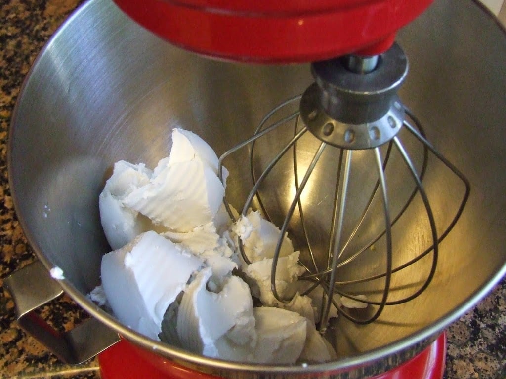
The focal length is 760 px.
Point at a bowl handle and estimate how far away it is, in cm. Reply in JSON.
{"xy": [57, 342], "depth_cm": 40.4}
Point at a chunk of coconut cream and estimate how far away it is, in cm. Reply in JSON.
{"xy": [146, 280], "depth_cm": 42.6}
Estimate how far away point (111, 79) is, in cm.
46.7
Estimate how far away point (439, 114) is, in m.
0.458
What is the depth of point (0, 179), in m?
0.536
